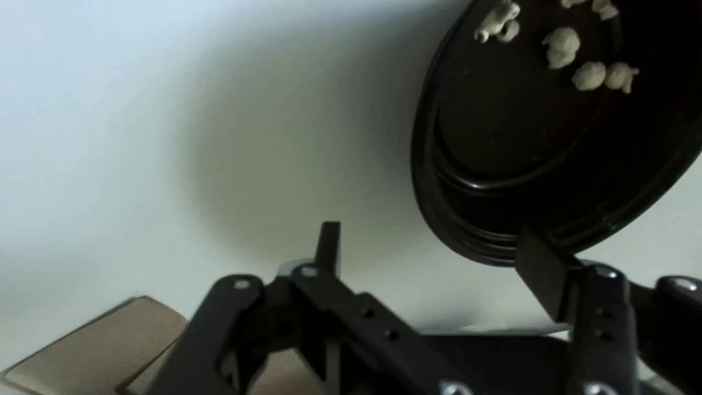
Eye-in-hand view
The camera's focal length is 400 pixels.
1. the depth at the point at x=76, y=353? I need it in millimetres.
257 millimetres
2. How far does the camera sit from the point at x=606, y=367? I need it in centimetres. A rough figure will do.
7 centimetres
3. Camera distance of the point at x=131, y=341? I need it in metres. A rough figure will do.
0.26 metres
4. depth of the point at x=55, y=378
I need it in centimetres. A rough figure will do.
26 centimetres
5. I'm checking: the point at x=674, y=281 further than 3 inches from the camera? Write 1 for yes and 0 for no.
1
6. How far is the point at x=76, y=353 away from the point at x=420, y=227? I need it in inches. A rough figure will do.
9 inches
